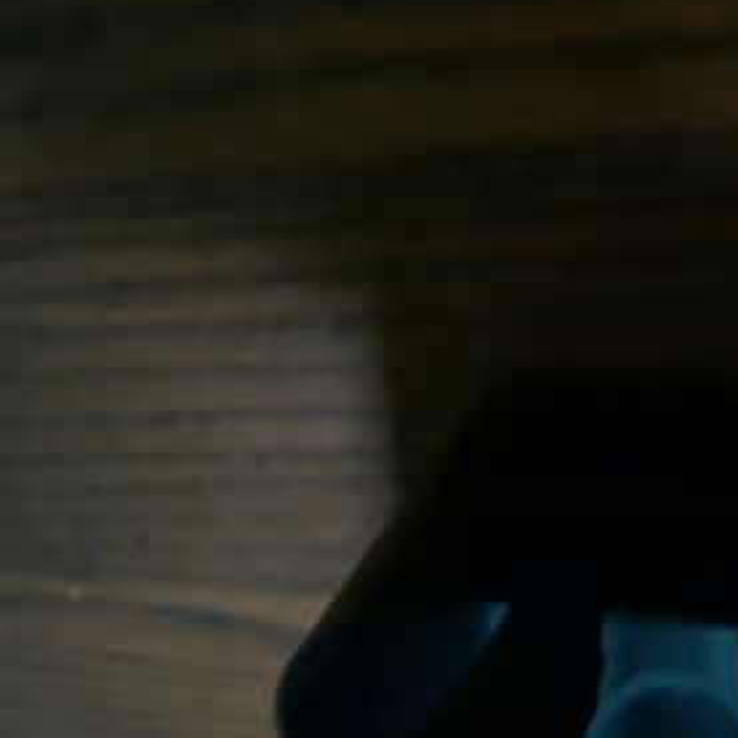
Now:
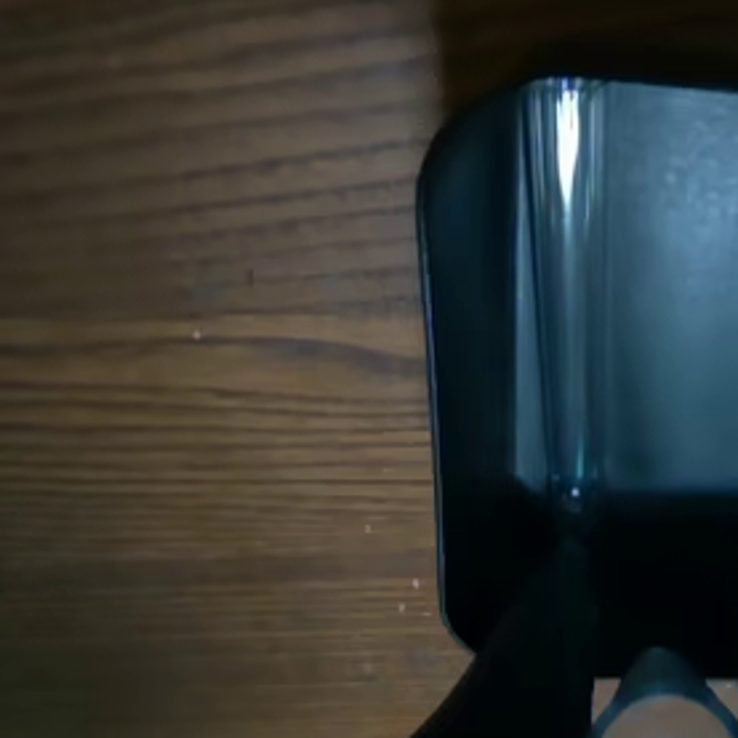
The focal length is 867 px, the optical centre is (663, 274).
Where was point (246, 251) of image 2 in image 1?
[135, 512]
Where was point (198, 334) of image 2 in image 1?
[75, 594]
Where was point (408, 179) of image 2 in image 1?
[351, 451]
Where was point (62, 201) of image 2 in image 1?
out of view
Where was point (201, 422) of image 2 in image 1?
[81, 684]
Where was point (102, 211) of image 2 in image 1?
out of view
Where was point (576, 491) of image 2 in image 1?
out of view
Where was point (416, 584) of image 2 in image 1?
out of view
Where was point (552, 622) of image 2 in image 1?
on the gripper
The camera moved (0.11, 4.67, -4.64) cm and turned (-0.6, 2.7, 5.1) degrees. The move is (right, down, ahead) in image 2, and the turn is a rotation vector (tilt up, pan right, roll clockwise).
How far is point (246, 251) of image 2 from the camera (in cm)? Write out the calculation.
Same point in image 1: (135, 512)
Lens distortion: small
Corrected for the turn = (135, 512) rotated by (0.6, -2.7, -5.1) degrees = (103, 558)
Disparity in y = 558 − 251 = 307 px
Pixels from centre = 558 − 274 = 284 px
Depth = (focal length × move down − pixels from centre × move ahead) ÷ disparity = (867 × 4.67 − 284 × (-4.64)) ÷ 307 = (4048.89 − (-1317.76)) ÷ 307 = 5366.65 ÷ 307 = 17.5 cm
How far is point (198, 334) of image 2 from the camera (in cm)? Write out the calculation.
Same point in image 1: (75, 594)
Lens distortion: small
Corrected for the turn = (75, 594) rotated by (0.6, -2.7, -5.1) degrees = (48, 648)
Disparity in y = 648 − 334 = 314 px
Pixels from centre = 648 − 274 = 374 px
Depth = (focal length × move down − pixels from centre × move ahead) ÷ disparity = (867 × 4.67 − 374 × (-4.64)) ÷ 314 = (4048.89 − (-1735.36)) ÷ 314 = 5784.25 ÷ 314 = 18.4 cm
